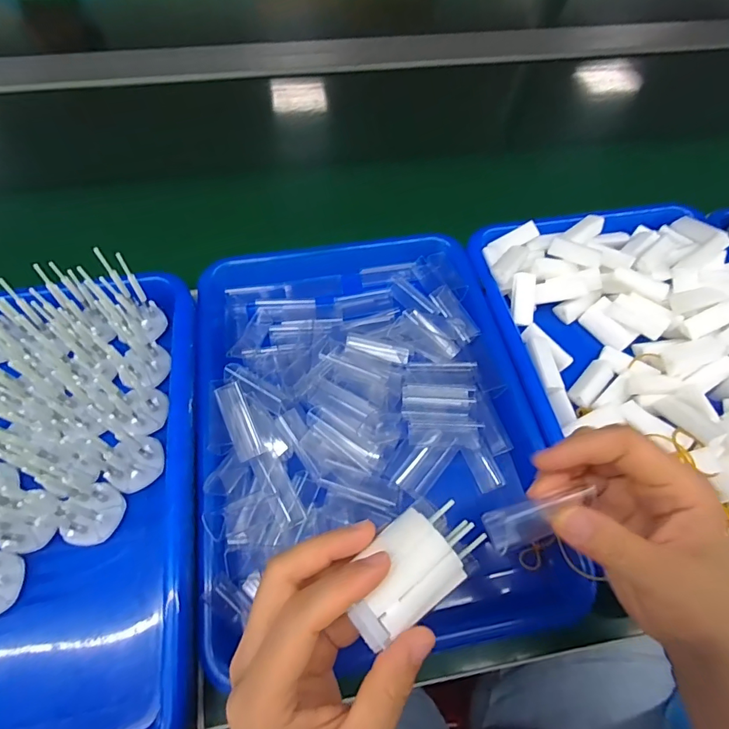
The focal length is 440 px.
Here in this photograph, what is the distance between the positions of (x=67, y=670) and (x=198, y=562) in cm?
8.7

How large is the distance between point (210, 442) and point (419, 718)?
335mm

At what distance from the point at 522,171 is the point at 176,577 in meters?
1.606

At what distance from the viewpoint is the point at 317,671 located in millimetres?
217

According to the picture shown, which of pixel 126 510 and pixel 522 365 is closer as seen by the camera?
pixel 126 510

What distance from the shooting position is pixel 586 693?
1.316ft

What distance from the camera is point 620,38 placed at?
42.95 inches

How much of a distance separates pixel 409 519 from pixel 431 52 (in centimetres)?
123.7

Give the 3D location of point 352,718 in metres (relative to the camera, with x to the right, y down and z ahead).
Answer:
(-0.005, 0.147, 0.181)

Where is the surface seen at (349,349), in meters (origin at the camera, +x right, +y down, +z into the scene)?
(-0.013, -0.013, 0.355)

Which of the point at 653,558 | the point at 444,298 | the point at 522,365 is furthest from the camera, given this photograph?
the point at 444,298

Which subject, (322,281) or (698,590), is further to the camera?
(322,281)

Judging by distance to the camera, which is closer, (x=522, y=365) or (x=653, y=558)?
(x=653, y=558)

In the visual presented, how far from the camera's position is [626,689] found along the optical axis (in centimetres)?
38.9

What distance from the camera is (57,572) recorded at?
0.913ft

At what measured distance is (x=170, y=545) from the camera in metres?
0.265

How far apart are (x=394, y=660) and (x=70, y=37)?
1814 mm

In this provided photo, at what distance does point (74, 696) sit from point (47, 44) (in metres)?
1.745

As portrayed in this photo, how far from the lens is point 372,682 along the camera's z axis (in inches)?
7.35

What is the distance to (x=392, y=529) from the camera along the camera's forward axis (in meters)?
0.216

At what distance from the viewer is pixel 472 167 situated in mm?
1496

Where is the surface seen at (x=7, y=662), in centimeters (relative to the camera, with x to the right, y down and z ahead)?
(-20.9, 17.4, 25.4)

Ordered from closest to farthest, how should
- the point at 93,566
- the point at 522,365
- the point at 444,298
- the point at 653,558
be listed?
the point at 653,558
the point at 93,566
the point at 522,365
the point at 444,298
